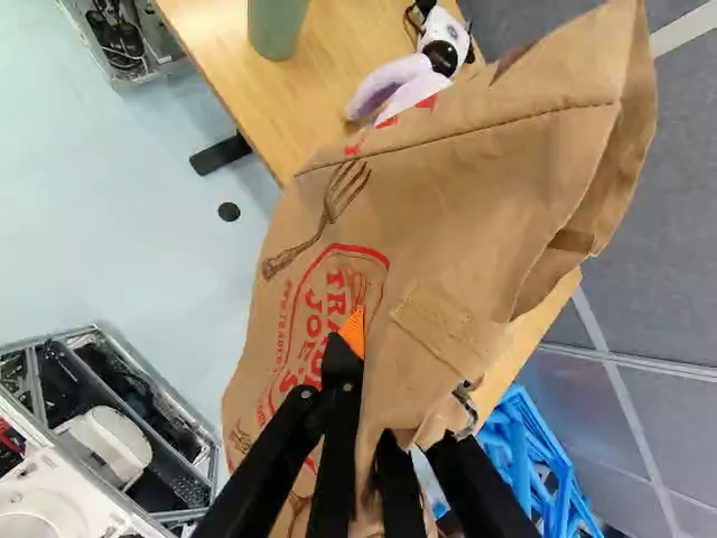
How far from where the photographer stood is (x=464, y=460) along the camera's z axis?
95mm

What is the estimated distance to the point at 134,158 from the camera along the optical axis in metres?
0.88

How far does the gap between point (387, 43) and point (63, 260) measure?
1082mm

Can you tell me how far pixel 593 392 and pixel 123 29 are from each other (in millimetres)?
2013

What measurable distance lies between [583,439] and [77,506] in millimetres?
1922

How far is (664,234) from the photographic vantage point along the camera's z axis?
24.20 inches

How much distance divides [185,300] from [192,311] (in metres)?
0.04

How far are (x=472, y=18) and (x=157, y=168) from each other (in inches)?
41.58

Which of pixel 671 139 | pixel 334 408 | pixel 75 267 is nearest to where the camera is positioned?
pixel 334 408

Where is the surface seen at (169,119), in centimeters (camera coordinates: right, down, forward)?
(-70.5, -56.9, 92.9)

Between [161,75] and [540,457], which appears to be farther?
[540,457]

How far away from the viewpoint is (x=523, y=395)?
4.817ft

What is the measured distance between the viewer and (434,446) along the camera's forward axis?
108 mm

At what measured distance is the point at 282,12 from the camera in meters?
0.33

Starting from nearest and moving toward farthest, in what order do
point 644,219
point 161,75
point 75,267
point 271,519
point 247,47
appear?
point 271,519 → point 247,47 → point 644,219 → point 75,267 → point 161,75

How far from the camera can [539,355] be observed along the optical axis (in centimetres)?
120.8

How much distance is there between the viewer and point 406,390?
10.7 cm

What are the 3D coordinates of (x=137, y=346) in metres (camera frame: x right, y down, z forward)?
(-0.763, 0.219, 0.869)

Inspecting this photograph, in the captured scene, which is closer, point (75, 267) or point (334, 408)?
point (334, 408)

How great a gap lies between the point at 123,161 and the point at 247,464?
118.4 cm

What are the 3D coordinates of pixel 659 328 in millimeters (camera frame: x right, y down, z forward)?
(842, 141, 755)

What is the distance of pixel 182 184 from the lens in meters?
0.94
